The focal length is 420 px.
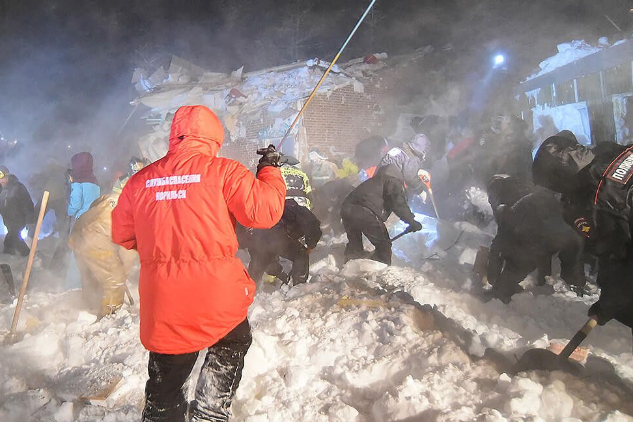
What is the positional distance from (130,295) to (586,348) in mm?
3927

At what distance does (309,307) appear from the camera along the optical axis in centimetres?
355

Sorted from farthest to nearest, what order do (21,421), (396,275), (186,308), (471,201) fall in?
(471,201)
(396,275)
(21,421)
(186,308)

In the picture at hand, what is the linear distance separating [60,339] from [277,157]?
2.50m

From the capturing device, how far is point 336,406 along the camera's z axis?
225 cm

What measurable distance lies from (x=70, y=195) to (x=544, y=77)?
11525 mm

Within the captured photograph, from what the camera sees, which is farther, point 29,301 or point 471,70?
point 471,70

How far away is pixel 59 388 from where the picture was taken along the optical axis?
269 cm

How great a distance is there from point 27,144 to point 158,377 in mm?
22750

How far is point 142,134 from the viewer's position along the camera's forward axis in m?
15.6

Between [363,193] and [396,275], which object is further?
[363,193]

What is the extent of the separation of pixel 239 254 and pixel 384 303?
3745 mm

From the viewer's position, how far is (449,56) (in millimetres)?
13712

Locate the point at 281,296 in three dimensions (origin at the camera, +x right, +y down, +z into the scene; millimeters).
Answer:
(-354, 828, 4090)

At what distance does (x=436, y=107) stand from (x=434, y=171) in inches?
159

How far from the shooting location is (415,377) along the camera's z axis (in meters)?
2.42

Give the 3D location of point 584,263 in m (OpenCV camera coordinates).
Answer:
(2.93, 0.58, 4.84)

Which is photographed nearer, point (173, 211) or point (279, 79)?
point (173, 211)

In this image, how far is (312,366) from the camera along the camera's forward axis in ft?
8.79

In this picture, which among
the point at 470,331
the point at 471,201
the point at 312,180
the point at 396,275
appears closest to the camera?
the point at 470,331

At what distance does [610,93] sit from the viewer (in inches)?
374

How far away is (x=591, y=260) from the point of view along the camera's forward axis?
484 cm

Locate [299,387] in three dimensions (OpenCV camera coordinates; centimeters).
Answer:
(-11, 102, 245)
